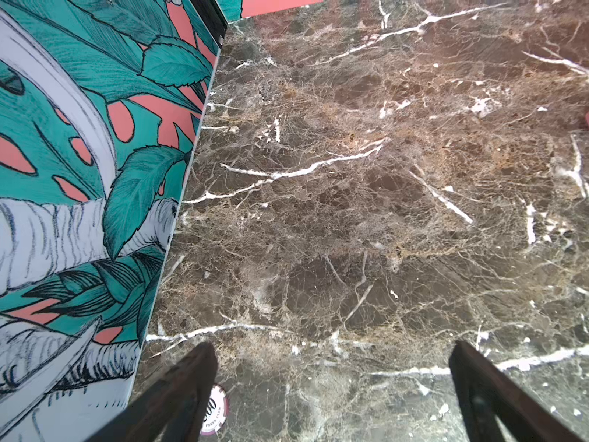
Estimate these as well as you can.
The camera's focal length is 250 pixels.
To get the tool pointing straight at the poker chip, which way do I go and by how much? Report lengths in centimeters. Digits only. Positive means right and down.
-11.4, 18.5
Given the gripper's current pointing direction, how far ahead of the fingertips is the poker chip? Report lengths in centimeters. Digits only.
7.8
